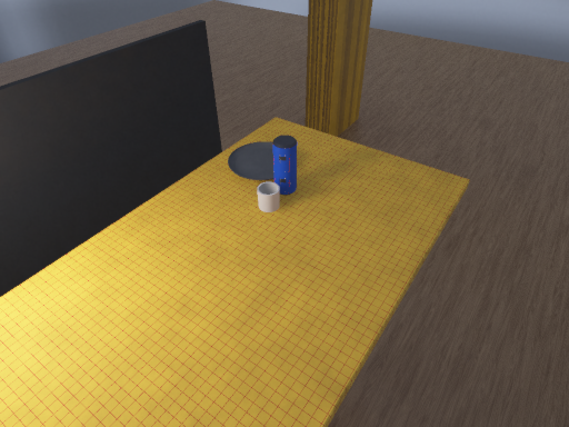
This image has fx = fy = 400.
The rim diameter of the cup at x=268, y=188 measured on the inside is 4.3 cm.
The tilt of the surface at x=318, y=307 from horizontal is 0 degrees.
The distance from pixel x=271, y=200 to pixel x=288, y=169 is 8.1 cm.
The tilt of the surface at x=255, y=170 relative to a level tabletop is 0 degrees.
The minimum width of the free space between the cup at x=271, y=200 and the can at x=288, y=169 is 2.0 cm.
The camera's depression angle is 41 degrees.
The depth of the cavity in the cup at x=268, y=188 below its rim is 4.6 cm.
